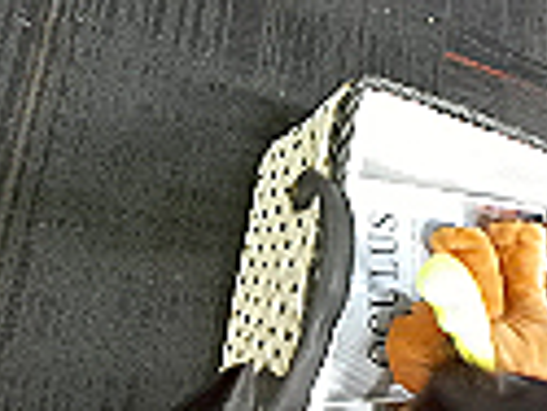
(1) What's the depth of the printed white sheet located at (378,286) in this frame?
Solution: about 30.3 centimeters
(2) What's the depth of the basket located at (277,264) in this frame?
Solution: about 28.9 centimeters
(3) What's the depth of the spot at (181,133) in this frame?
Solution: about 37.5 centimeters
(4) What's the depth of the orange plush toy located at (496,299) in this frame?
Solution: about 29.0 centimeters
(5) What's the depth of the spot at (527,181) in this frame?
Solution: about 33.0 centimeters
(6) What's the depth of the spot at (190,146) in this frame?
Solution: about 37.5 centimeters
